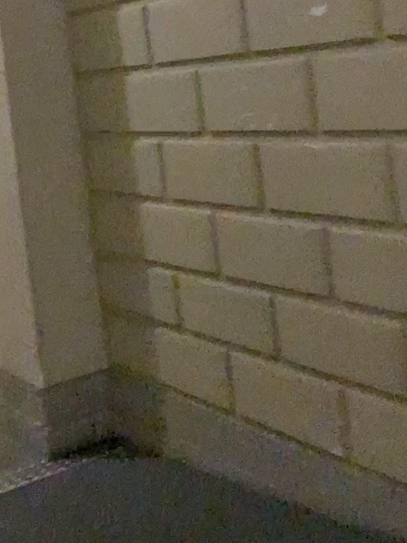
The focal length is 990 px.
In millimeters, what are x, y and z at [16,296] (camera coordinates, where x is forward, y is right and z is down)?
(4812, -909, 122)

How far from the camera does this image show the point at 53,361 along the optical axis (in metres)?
4.70

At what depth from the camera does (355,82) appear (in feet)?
9.92

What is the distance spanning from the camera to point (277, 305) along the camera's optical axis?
361 cm

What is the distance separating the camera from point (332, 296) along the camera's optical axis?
3.34 metres

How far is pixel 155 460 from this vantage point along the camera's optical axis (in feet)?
14.8

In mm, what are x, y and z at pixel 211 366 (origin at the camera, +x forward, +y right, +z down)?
(4061, 31, 377)

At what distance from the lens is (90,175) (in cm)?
455

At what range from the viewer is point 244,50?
3446mm

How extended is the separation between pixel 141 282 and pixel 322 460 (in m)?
1.25

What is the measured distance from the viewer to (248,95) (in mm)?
3483

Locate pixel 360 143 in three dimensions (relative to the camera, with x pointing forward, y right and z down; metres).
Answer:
(3.07, 0.49, -0.40)

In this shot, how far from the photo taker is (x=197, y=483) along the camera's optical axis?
4078 mm
